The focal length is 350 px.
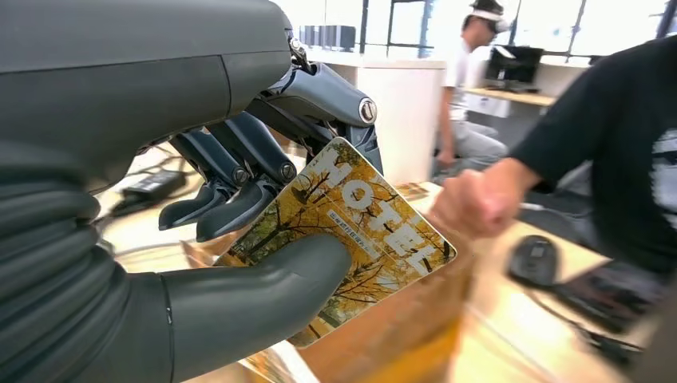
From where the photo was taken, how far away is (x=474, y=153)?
1.964m
